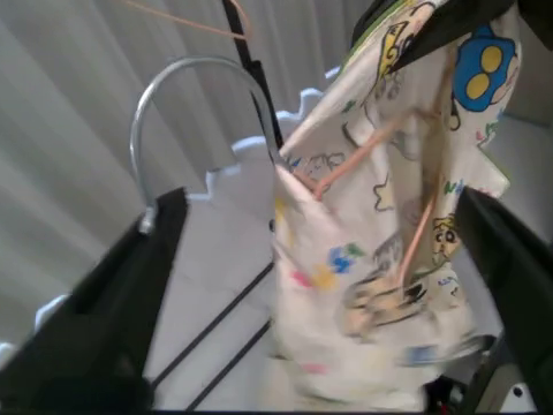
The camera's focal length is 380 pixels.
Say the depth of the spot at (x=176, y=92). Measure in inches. 50.8 in from the camera.
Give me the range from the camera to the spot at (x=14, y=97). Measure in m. It's about 0.984 m away.
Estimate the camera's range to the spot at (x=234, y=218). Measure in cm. About 145.9 cm.
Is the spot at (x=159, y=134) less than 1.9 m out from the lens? yes
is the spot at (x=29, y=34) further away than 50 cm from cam yes
